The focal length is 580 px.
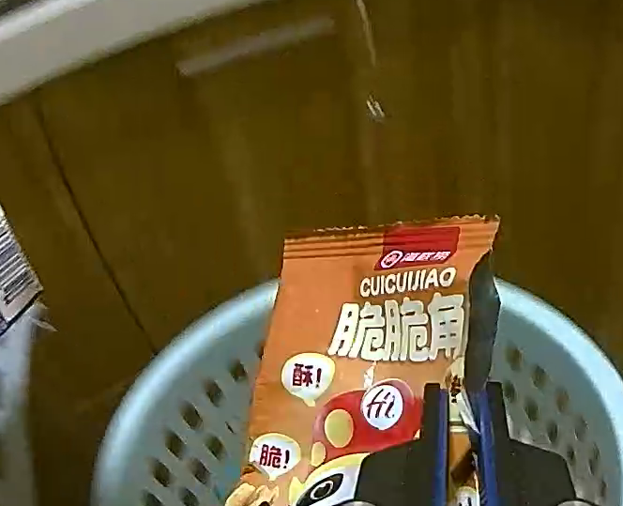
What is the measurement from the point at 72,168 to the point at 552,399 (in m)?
0.426

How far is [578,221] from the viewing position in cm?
56.7

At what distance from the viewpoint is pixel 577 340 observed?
26.9 centimetres

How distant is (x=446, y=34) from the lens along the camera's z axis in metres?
0.553

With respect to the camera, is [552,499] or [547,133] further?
[547,133]

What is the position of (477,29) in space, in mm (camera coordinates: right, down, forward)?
(165, -239, 563)

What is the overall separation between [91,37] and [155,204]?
0.174 meters

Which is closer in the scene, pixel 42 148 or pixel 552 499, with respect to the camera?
pixel 552 499

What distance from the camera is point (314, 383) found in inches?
5.98

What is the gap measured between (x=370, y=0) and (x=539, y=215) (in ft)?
1.038

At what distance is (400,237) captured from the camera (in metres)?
0.153

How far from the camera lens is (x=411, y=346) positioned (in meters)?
0.137

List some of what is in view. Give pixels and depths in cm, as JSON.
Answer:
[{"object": "basket", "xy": [165, 462], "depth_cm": 31.4}, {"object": "snack packet", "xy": [363, 332], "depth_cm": 14.9}]

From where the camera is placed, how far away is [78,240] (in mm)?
522

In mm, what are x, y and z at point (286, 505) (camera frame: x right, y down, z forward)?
(-9, 64, 139)

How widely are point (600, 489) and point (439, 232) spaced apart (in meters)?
0.186

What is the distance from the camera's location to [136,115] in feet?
1.586

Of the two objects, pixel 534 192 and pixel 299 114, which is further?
pixel 534 192
